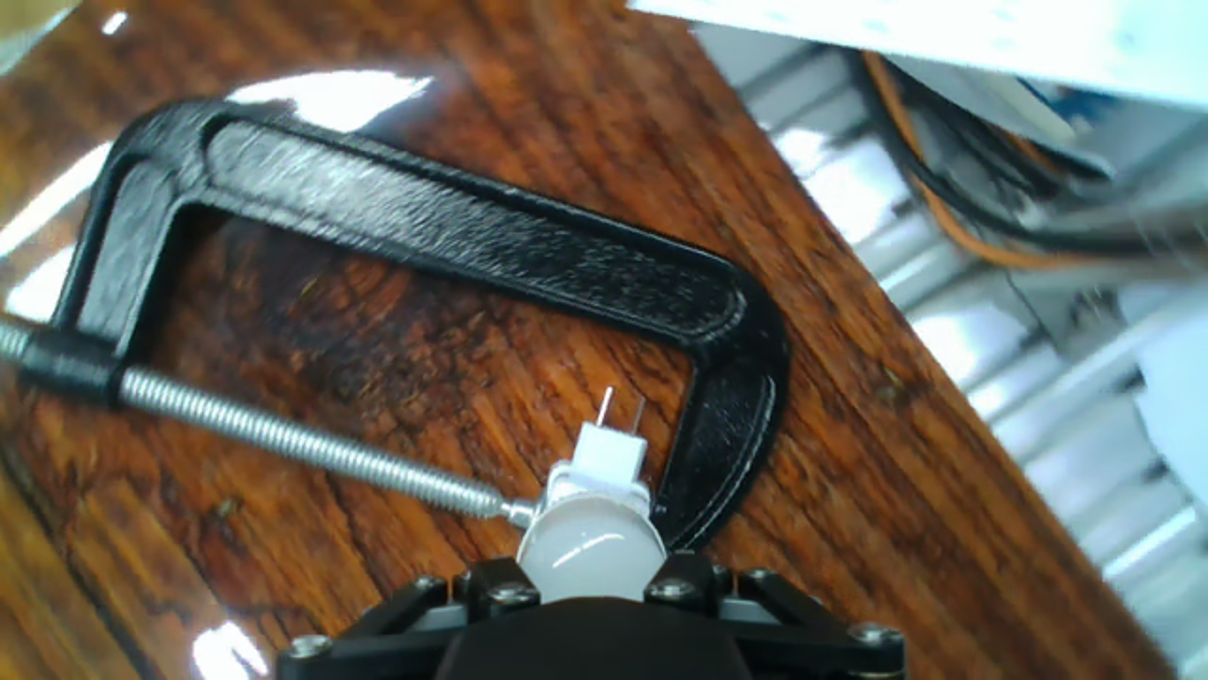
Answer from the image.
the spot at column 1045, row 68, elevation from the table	8.3 centimeters.
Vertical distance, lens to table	36.7 centimeters.
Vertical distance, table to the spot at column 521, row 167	0.0 centimeters.
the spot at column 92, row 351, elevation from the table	2.3 centimeters.
